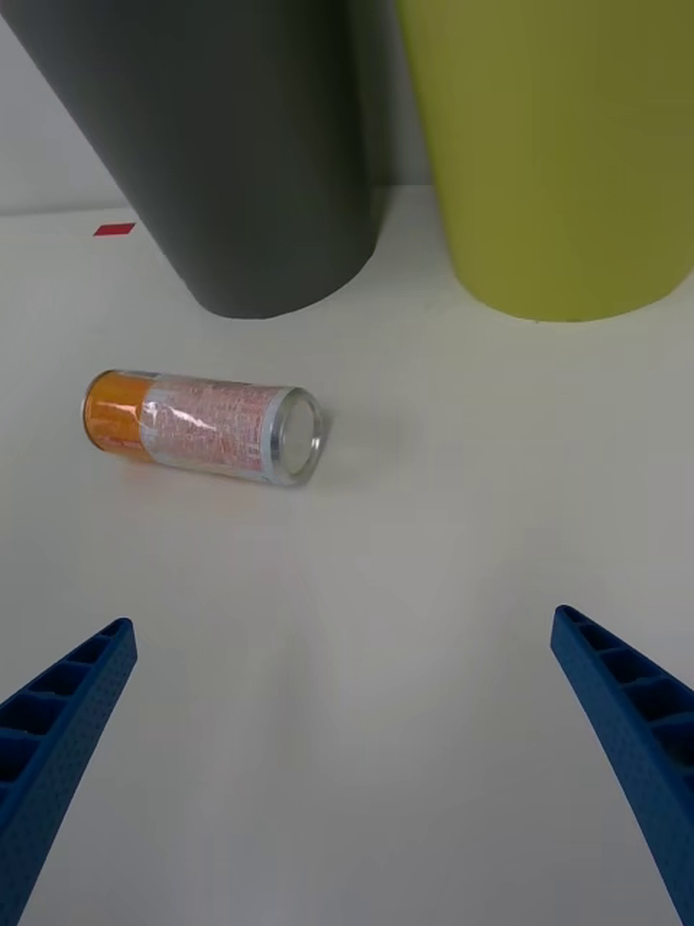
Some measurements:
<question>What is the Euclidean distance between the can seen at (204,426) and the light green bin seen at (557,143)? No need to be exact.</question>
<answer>Estimated: 21 cm.</answer>
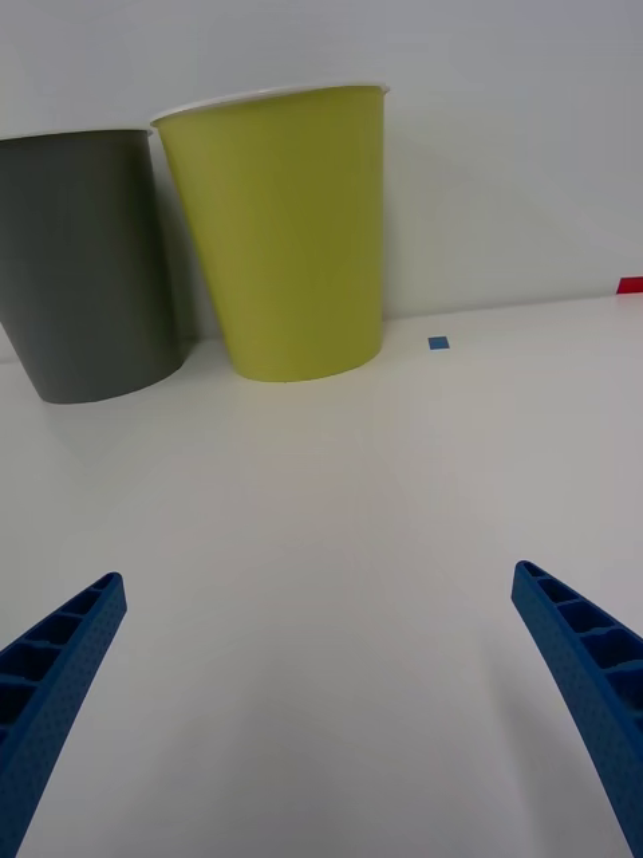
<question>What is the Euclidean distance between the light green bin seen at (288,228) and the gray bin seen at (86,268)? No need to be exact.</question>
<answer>Estimated: 18 cm.</answer>
